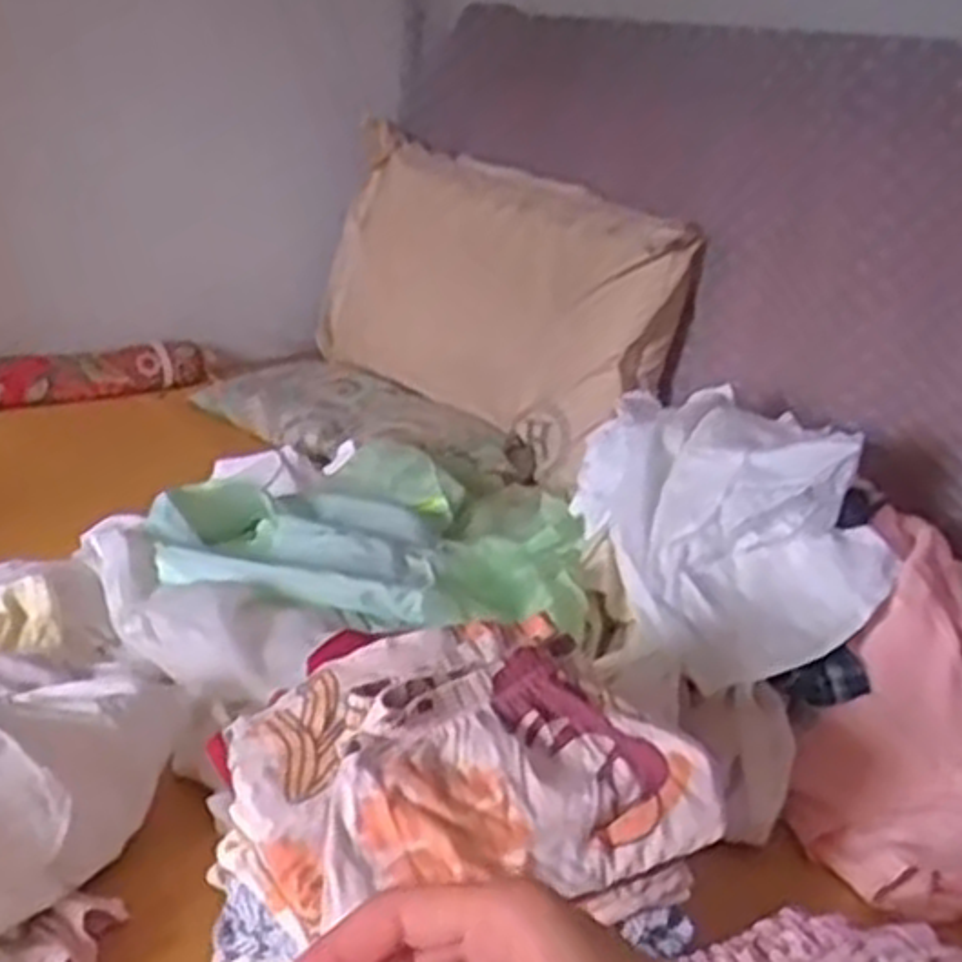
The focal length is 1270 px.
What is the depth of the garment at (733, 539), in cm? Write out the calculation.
Edge pixels: (588, 533), (876, 533)
Physical span ~ 27.1 cm
Span in pixels = 876 - 588 = 288 px
Distance = focal length * physical span / span in pixels = 1270 * 27.1 / 288 = 119.5 cm
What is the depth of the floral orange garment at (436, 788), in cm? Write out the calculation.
Edge pixels: (212, 870), (723, 816)
Physical span ~ 31.8 cm
Span in pixels = sqrt((723 - 212)**2 + (870 - 816)**2) = 514 px
Distance = focal length * physical span / span in pixels = 1270 * 31.8 / 514 = 78.6 cm
